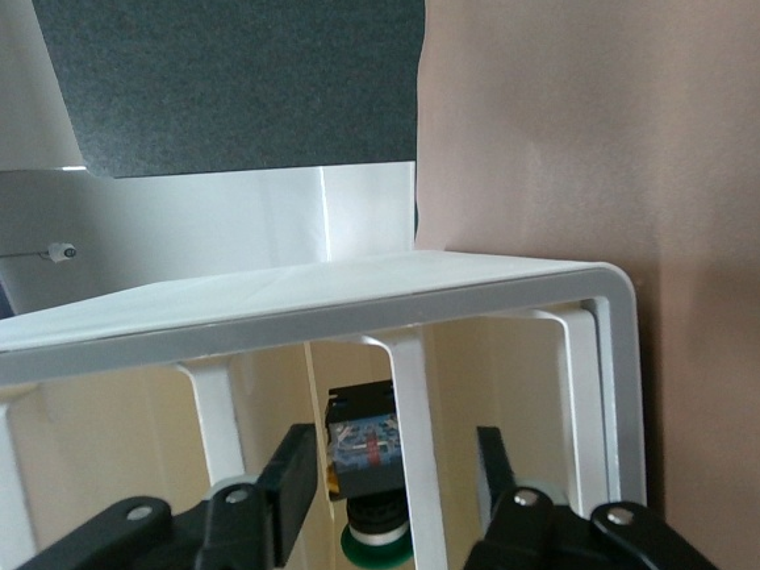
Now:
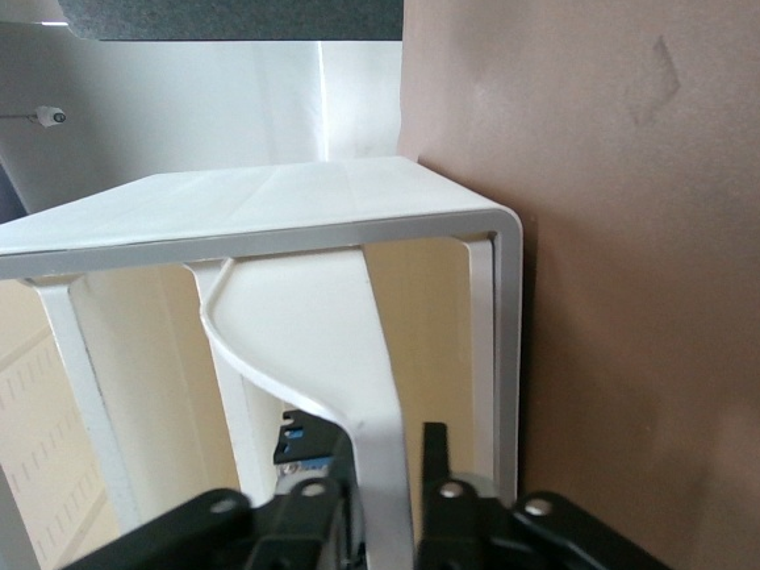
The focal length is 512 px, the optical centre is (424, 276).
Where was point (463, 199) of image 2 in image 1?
[543, 263]
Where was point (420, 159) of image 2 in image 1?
[450, 248]
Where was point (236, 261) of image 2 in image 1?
[251, 356]
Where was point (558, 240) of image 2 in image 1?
[698, 299]
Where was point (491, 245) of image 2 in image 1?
[591, 315]
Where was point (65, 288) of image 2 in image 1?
[5, 408]
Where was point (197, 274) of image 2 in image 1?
[196, 377]
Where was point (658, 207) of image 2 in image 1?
out of view
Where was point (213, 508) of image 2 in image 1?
on the gripper
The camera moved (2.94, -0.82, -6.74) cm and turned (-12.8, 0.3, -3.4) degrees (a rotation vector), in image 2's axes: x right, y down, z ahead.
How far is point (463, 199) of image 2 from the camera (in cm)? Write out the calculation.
Match in image 1: (543, 263)
Lens distortion: small
With the camera's turn undone = (543, 263) rotated by (12.8, -0.3, 3.4) degrees = (548, 153)
Parallax in x = 548 - 463 = 85 px
Pixels from centre = 548 - 424 = 124 px
Depth = (focal length * move right - pixels from centre * move ahead) / parallax = (512 * 2.94 - 124 * (-6.74)) / 85 = (1505.28 - (-835.76)) / 85 = 2341.04 / 85 = 27.5 cm
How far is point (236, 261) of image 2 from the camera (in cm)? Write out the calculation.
Match in image 1: (251, 356)
Lens distortion: small
With the camera's turn undone = (251, 356) rotated by (12.8, -0.3, 3.4) degrees = (248, 231)
Parallax in y = 231 - 261 = -30 px
Pixels from centre = 231 - 276 = -45 px
Depth = (focal length * move down - pixels from centre * move ahead) / parallax = (512 * (-0.82) - (-45) * (-6.74)) / (-30) = (-419.84 - 303.3) / (-30) = -723.14 / (-30) = 24.1 cm
